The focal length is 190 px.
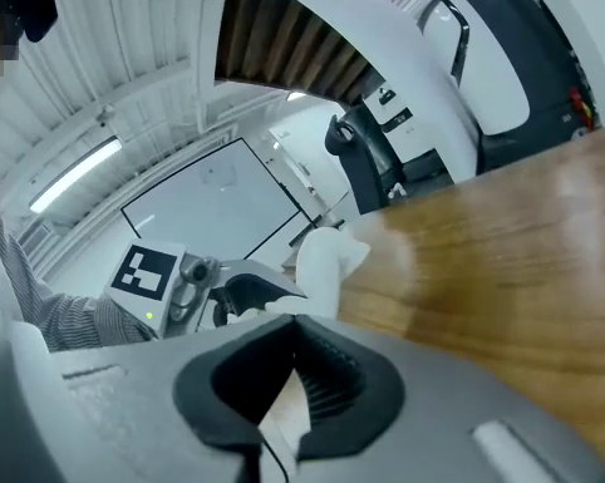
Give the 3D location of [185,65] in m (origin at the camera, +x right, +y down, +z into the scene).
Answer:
(-1.230, -1.810, 1.284)

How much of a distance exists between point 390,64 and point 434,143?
50.5 centimetres

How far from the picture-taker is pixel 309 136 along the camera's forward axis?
11.655ft

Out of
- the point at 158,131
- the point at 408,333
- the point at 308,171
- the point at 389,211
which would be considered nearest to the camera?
the point at 408,333

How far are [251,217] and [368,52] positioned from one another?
1435mm

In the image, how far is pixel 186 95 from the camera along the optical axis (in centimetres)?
173.4

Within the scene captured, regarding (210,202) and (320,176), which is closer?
(210,202)

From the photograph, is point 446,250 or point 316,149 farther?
point 316,149

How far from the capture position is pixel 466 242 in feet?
0.825

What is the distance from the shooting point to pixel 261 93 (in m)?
2.624

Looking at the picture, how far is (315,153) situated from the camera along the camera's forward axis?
3594 millimetres

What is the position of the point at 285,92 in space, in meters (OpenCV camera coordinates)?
(-0.295, -2.727, 2.849)

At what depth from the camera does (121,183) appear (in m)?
2.145

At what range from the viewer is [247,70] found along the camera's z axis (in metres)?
1.732

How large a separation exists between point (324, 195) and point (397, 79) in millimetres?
2893

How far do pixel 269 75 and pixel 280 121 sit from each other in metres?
1.482

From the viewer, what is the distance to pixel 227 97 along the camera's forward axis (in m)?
2.207

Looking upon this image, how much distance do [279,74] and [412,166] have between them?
2039 mm

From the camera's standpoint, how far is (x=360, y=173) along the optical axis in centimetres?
88.8

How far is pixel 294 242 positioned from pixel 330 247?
3.065m

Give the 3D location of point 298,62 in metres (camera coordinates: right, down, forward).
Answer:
(-0.035, -2.156, 1.711)

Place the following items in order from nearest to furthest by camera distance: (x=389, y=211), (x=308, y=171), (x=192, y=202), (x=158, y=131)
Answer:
(x=389, y=211)
(x=192, y=202)
(x=158, y=131)
(x=308, y=171)

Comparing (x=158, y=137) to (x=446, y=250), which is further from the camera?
(x=158, y=137)
